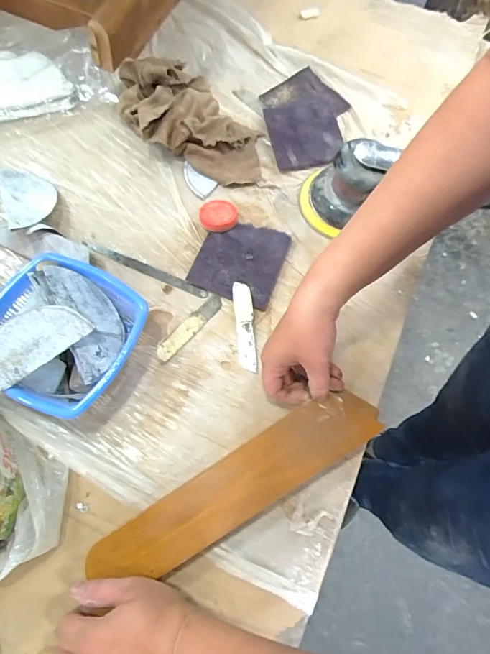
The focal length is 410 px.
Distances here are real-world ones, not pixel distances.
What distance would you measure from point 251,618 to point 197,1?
858 millimetres

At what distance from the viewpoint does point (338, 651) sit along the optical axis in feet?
3.061

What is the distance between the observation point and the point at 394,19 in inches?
26.76

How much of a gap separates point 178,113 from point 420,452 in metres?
0.794

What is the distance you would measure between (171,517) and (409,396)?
0.988 metres

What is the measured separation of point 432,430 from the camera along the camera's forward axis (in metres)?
0.758

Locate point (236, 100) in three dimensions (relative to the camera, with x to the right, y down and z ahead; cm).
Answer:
(-1.2, -33.8, 60.3)

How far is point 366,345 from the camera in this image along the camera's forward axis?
0.470m

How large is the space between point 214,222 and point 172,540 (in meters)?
0.345

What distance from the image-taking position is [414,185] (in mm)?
323

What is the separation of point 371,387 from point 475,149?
25.1 cm

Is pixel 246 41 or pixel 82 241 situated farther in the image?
pixel 246 41

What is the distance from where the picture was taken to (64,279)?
0.418 metres

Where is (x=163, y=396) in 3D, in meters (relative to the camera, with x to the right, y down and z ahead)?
(-0.088, 0.075, 0.439)

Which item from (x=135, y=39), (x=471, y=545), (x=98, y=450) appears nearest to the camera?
(x=98, y=450)

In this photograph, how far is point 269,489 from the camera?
1.268ft

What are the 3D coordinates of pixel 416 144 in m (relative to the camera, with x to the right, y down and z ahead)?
(0.140, -0.150, 0.332)

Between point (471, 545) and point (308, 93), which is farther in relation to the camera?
point (308, 93)

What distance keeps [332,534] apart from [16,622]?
0.298 metres

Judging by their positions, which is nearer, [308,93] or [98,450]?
[98,450]

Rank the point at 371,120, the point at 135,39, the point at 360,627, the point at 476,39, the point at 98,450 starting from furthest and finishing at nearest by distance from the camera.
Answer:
1. the point at 360,627
2. the point at 476,39
3. the point at 371,120
4. the point at 135,39
5. the point at 98,450

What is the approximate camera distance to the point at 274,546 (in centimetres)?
39.1

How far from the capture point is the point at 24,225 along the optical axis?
46.6 cm
